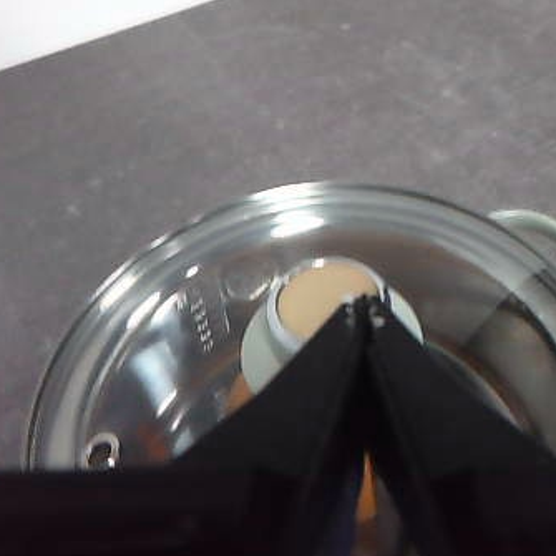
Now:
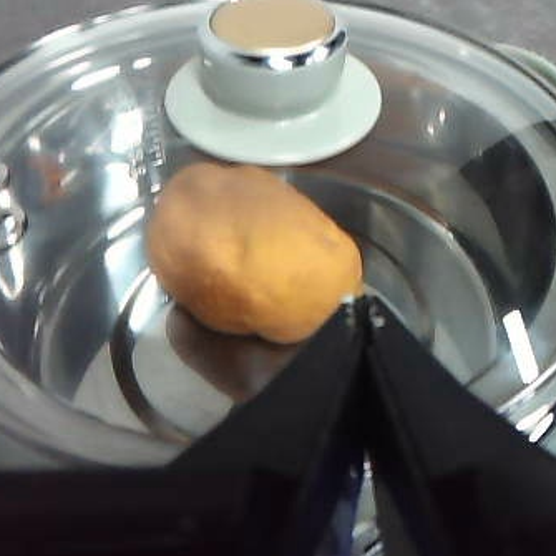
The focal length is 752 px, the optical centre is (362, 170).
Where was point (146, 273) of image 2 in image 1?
hidden
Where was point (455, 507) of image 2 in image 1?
on the gripper
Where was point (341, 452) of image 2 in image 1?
on the gripper
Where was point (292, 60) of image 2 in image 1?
hidden
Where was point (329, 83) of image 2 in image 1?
hidden
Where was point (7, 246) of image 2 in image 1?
hidden
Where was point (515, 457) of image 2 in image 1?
on the gripper
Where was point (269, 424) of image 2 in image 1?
on the gripper
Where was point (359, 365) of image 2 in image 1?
on the gripper
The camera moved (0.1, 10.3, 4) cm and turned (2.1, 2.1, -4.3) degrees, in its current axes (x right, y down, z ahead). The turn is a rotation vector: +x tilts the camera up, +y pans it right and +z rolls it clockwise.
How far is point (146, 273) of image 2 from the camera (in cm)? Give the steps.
Match in image 1: hidden, so can't triangulate
Depth ≈ 33.0 cm
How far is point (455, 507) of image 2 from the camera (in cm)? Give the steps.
Match in image 1: it moves with the camera, so can't triangulate
Depth ≈ 6.3 cm
